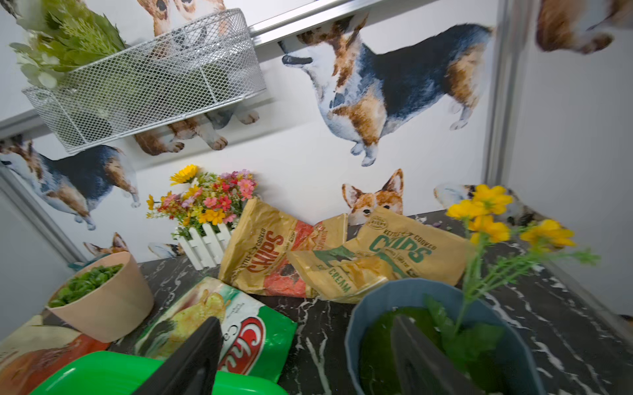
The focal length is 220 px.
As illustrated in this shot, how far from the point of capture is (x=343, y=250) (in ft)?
1.438

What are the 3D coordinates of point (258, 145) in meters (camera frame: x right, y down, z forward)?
(-0.116, -0.121, 0.529)

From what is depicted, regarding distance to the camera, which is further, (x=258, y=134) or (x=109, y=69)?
(x=258, y=134)

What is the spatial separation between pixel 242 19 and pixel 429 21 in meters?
0.325

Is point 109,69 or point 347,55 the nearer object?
point 109,69

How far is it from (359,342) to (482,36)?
50.9 cm

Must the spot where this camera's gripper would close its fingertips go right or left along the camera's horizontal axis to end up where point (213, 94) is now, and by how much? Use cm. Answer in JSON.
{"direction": "left", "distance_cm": 15.3}

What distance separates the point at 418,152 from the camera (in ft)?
1.618

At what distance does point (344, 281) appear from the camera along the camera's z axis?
33.2cm

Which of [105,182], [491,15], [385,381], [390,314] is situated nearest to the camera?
[385,381]

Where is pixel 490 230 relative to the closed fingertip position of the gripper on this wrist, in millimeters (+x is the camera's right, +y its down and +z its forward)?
(165, -25, 105)

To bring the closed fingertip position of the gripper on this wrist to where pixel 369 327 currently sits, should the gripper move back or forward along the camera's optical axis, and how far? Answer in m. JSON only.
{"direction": "forward", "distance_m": 0.148}

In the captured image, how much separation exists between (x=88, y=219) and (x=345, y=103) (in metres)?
0.827

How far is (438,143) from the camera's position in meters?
0.480

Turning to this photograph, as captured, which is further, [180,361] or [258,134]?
[258,134]

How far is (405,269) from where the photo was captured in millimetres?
357

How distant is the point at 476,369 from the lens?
0.181m

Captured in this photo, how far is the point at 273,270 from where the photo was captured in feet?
1.477

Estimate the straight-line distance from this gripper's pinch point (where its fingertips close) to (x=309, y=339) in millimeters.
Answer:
291

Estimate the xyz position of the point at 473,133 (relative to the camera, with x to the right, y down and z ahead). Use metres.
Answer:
(0.348, -0.131, 0.462)

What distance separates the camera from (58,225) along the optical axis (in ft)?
2.316

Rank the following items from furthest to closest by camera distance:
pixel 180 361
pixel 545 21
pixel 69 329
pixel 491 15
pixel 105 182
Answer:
1. pixel 105 182
2. pixel 69 329
3. pixel 491 15
4. pixel 545 21
5. pixel 180 361

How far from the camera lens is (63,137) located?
0.414 m

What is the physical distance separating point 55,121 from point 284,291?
0.506 m

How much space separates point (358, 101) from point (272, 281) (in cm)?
38.1

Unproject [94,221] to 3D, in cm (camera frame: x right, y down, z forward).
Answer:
(-65.9, 5.9, 68.7)

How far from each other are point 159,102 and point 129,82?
47 millimetres
